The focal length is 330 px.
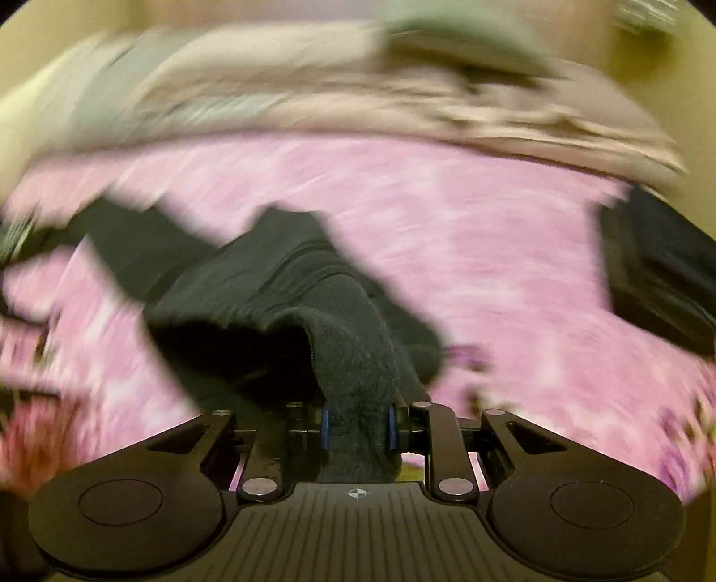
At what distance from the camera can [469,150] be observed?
619mm

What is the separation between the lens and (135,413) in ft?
1.06

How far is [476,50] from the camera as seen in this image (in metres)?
0.47

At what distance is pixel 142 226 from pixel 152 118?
0.961ft

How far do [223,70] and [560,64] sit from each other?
70.0cm

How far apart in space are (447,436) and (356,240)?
0.41 metres

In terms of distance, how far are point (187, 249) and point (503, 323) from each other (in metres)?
0.45

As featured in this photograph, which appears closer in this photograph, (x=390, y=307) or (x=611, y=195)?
(x=390, y=307)

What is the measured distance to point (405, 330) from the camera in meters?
0.40

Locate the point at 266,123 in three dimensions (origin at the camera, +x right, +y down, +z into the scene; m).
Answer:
(-0.173, -0.372, 0.570)

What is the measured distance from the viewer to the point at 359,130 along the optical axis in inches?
22.82

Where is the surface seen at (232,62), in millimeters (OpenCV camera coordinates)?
(-247, -504, 508)

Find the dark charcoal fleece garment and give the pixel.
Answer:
(287, 291)

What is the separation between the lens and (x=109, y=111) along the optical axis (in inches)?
20.69

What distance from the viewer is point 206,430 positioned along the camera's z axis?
3.21 inches

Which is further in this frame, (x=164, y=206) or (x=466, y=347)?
(x=164, y=206)

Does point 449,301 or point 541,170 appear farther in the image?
point 541,170

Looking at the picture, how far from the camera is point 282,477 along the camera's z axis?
6.4cm

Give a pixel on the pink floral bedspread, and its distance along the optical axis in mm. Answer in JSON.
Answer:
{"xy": [470, 233], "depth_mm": 490}
